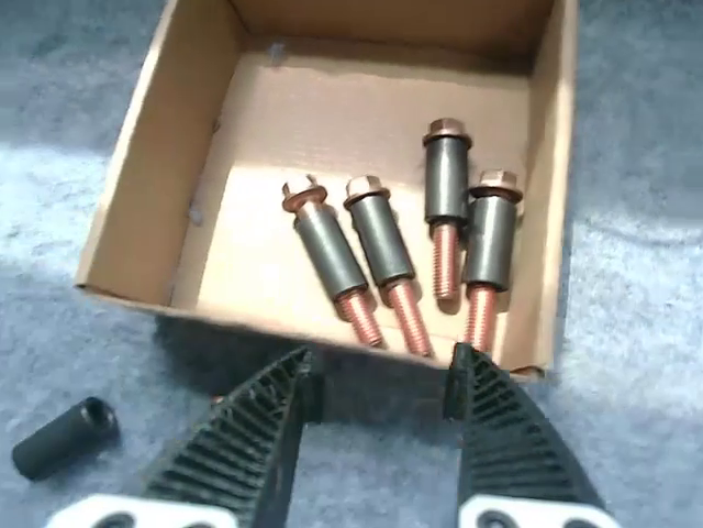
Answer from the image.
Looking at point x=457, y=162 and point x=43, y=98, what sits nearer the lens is point x=457, y=162.
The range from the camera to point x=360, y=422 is 19.0 cm.
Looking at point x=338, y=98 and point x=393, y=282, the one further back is point x=338, y=98.
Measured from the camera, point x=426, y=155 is 20.6 cm away.
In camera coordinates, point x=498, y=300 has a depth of 19.2 cm.
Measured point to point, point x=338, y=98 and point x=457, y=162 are 6.9 cm apart.
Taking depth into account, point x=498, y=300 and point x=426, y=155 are 6.6 cm apart.
